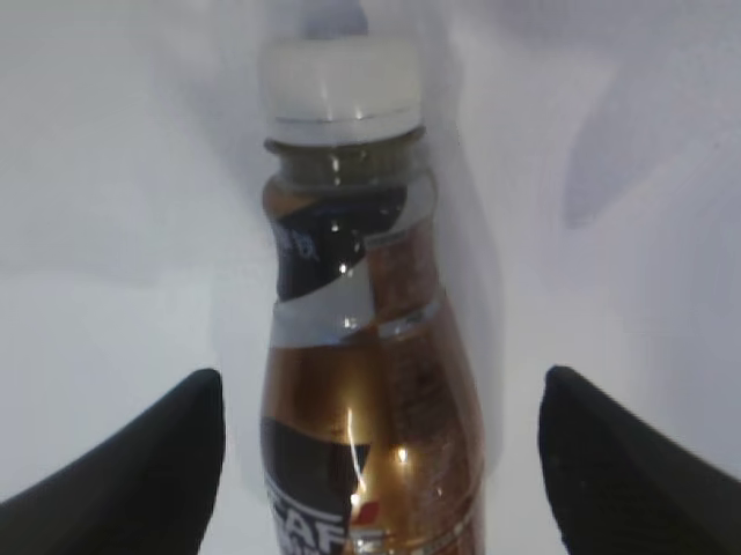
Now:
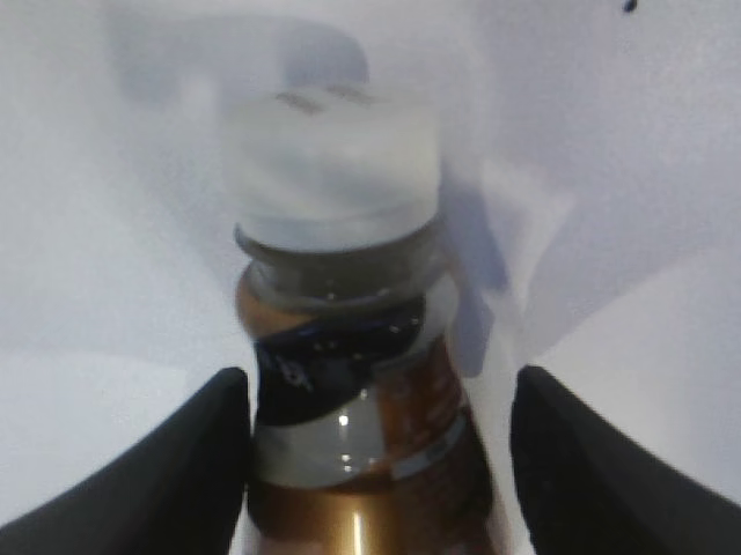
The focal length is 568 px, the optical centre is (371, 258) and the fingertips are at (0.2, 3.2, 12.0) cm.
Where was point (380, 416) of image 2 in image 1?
[370, 283]
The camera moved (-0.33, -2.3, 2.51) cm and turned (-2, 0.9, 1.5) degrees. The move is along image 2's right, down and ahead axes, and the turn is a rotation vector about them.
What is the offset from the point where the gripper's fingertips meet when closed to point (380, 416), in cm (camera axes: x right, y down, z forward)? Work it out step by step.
Same point in image 1: (370, 283)
Lens distortion: small
With the camera's turn undone = (370, 283) rotated by (2, -0.9, -1.5) degrees = (361, 263)
Disparity in y = 263 - 416 = -153 px
Pixels from centre = 263 - 258 = 5 px
Depth = (focal length × move down - pixels from centre × move ahead) / disparity = (568 × (-2.3) - 5 × 2.51) / (-153) = (-1306.4 - 12.55) / (-153) = -1318.95 / (-153) = 8.6 cm
Right of the camera = (x - centre x) × depth / focal length = (380 - 371) × 8.6 / 568 = 0.1 cm
Down from the camera = (y - centre y) × depth / focal length = (416 - 258) × 8.6 / 568 = 2.4 cm
From the fingertips = (right, down, depth) - fingertips = (0.1, 2.4, 8.6) - (0.2, 3.2, 12.0) = (-0.1, -0.8, -3.4) cm
Would closing now pinch that exact spot? no
